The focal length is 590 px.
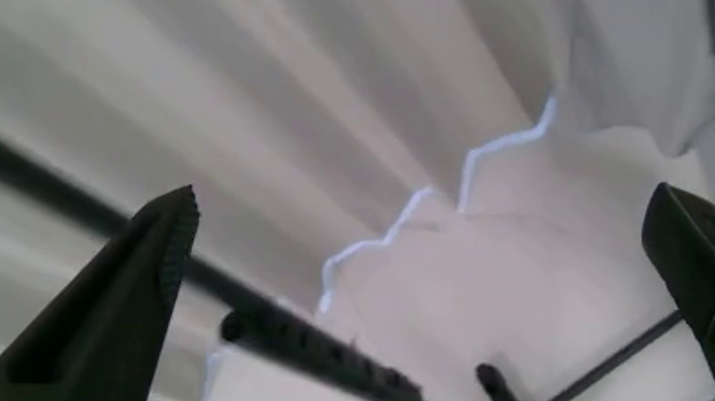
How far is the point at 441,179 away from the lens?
4.196ft

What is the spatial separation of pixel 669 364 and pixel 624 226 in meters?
0.267

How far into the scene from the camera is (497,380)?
102.8 cm

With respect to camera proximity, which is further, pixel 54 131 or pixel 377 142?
pixel 377 142

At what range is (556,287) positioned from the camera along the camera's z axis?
107.5cm

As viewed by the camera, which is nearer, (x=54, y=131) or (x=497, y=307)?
(x=54, y=131)

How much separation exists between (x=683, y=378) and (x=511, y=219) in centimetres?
44.3

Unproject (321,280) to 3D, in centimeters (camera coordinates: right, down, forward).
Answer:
(-8.3, 18.6, 134.7)

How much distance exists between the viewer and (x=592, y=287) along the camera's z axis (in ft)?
3.410

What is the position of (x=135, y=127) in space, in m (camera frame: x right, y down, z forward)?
(-0.360, -0.117, 0.954)

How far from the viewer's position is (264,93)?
99.7cm

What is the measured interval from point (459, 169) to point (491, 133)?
0.105 metres

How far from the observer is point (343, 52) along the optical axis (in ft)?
3.275

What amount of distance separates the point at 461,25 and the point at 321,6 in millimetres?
271

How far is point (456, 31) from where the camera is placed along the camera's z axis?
3.462 ft

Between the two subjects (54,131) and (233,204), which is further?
(233,204)

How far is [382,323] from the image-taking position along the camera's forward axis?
4.075 feet

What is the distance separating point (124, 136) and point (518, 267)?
75.7cm

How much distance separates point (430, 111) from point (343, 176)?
0.715 feet

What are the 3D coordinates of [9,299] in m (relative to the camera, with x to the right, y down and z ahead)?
(-0.610, 0.175, 1.022)

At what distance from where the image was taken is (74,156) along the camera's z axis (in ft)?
3.045
